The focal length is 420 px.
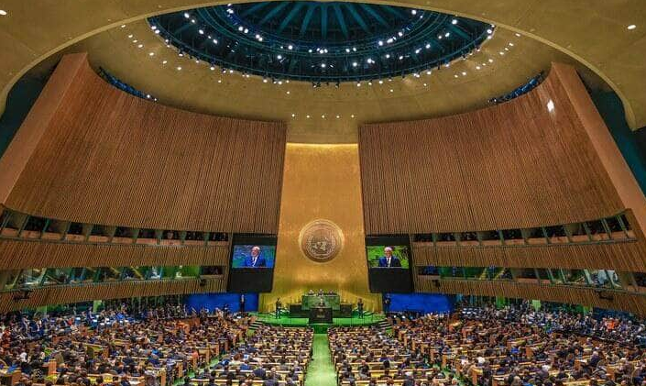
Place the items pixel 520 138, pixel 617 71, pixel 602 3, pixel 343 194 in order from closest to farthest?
pixel 602 3 < pixel 617 71 < pixel 520 138 < pixel 343 194

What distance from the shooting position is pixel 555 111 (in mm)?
16192

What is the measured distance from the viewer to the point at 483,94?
20820 millimetres

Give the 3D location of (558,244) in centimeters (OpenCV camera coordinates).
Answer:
(970, 211, 1738)

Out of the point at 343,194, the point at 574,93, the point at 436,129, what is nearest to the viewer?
the point at 574,93

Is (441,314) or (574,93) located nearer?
(574,93)

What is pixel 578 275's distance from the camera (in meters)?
17.3

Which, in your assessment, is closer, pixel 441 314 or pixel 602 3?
pixel 602 3

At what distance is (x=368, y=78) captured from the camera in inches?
824

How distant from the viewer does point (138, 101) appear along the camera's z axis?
62.3ft

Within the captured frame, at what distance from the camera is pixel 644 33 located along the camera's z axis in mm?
10566

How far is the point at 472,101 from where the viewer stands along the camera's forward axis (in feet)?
70.8

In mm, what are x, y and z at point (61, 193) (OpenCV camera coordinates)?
(-10123, 35, 16226)

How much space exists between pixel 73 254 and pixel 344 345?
11661 millimetres

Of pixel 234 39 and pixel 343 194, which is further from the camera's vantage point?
pixel 343 194

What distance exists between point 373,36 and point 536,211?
10.9 metres

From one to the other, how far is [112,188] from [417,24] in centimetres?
1520

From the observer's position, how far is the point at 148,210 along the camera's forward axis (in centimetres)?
2039

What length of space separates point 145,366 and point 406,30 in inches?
651

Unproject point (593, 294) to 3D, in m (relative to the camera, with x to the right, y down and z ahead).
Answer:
(10.45, 3.93, 16.31)

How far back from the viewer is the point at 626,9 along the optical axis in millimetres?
9794

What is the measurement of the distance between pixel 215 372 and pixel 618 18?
1364 cm

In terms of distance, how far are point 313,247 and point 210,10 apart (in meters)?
16.1
